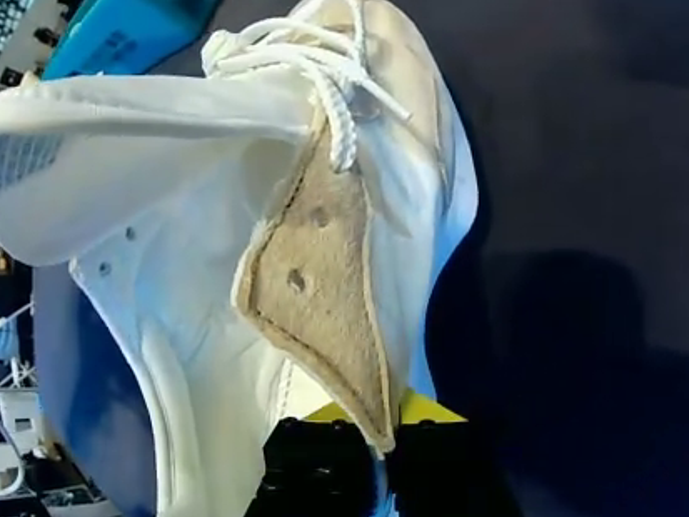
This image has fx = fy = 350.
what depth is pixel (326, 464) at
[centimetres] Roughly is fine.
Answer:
Roughly 7 cm.
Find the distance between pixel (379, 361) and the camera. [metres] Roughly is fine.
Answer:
Roughly 0.09 m.
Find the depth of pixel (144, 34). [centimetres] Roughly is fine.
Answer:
I'd say 32 cm.
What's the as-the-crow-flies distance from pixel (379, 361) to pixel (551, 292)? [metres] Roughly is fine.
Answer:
My estimate is 0.11 m.
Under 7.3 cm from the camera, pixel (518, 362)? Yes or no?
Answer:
No.
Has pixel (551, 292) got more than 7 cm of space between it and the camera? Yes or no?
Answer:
Yes.
